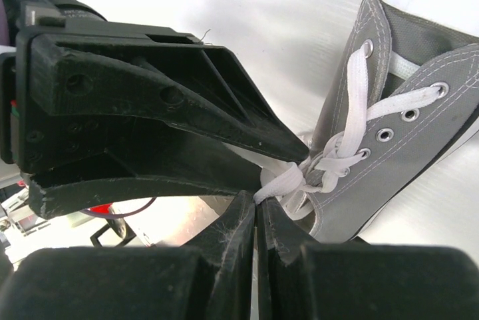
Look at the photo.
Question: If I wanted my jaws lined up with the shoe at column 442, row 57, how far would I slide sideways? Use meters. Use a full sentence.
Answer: Taken left-right from the claw, the shoe at column 442, row 57 is located 0.085 m to the right.

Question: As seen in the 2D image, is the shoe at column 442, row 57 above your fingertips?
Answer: Yes.

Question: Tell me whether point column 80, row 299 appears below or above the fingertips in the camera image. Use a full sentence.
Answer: Point column 80, row 299 appears below the fingertips in the camera image.

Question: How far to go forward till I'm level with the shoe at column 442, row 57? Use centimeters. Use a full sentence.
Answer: The along-axis distance from the fingertips to the shoe at column 442, row 57 works out to 3.6 cm.

